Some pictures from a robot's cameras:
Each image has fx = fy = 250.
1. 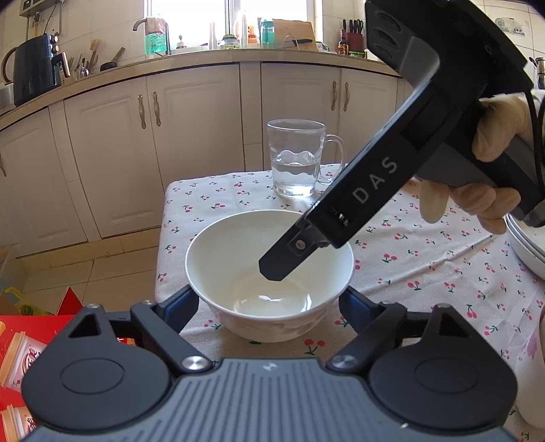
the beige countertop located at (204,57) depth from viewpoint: 76.6 centimeters
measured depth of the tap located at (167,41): 97.2 centimeters
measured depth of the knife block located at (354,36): 121.3 centimeters
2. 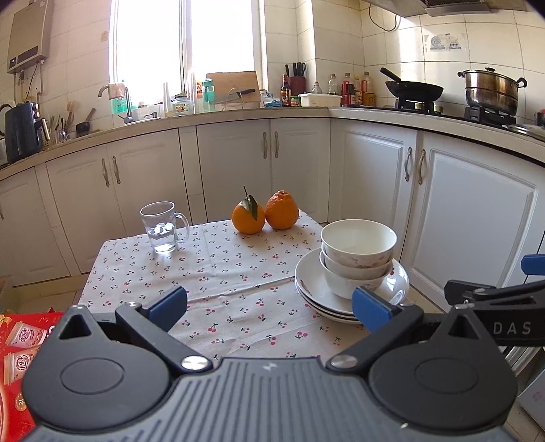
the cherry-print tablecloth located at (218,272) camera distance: 46.8 centimeters
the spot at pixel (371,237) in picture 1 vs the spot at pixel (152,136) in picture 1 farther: The spot at pixel (152,136) in picture 1
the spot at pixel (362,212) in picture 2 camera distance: 128.3 centimeters
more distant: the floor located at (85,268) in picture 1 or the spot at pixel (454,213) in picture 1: The floor located at (85,268) in picture 1
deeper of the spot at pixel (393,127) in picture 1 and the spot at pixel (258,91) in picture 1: The spot at pixel (258,91) in picture 1
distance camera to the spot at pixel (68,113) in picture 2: 112.1 centimeters
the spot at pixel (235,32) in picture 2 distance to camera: 143.3 centimeters
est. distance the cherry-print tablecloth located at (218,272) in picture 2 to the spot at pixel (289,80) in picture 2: 156.4 centimeters
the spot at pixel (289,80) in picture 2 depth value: 154.1 centimeters
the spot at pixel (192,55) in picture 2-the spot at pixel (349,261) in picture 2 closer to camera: The spot at pixel (349,261) in picture 2
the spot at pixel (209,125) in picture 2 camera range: 114.4 centimeters
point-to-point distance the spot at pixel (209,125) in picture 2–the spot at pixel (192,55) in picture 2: 79.5 centimeters
